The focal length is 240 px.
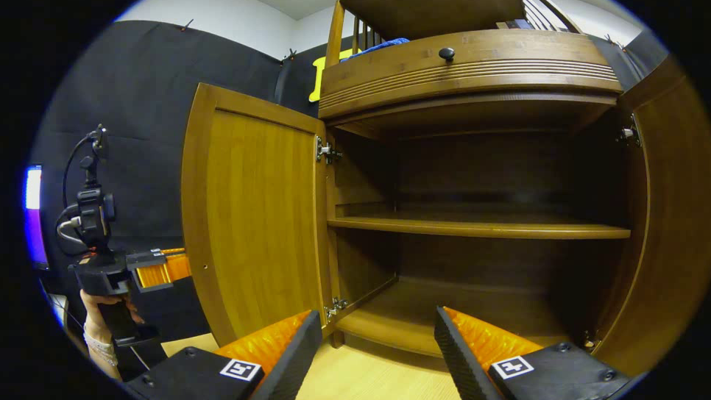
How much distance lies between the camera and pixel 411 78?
0.343m

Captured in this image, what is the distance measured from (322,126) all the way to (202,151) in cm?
25.1

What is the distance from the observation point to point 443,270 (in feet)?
2.150

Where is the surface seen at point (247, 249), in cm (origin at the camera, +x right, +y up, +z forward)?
(-15.4, -7.8, 30.5)

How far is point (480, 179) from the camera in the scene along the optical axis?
57.3 cm

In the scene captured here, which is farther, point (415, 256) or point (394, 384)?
point (415, 256)

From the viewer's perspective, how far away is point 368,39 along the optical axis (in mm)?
728

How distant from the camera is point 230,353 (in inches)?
3.06

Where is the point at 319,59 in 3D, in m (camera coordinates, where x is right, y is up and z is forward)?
(-0.208, 0.851, 1.047)

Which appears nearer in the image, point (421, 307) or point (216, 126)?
point (216, 126)

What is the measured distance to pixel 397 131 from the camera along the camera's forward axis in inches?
22.67

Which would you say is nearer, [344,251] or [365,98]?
[365,98]

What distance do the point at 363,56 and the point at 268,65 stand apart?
3.342 feet

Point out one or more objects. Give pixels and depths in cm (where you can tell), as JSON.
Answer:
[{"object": "shoe cabinet", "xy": [469, 68], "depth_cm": 28.3}, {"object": "pale wood-grain worktop", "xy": [374, 399]}]

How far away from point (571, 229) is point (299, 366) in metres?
0.356

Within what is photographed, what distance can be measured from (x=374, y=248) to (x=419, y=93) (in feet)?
1.454

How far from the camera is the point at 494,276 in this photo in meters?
0.564

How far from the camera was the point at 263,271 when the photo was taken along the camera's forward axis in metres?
0.326
